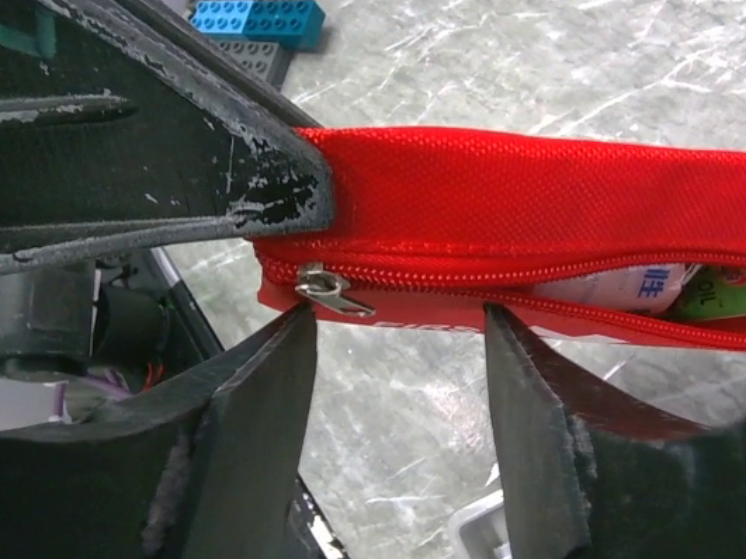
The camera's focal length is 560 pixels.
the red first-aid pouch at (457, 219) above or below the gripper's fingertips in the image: Above.
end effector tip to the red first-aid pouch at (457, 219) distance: 4.9 cm.
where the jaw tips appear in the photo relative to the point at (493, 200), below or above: Below.
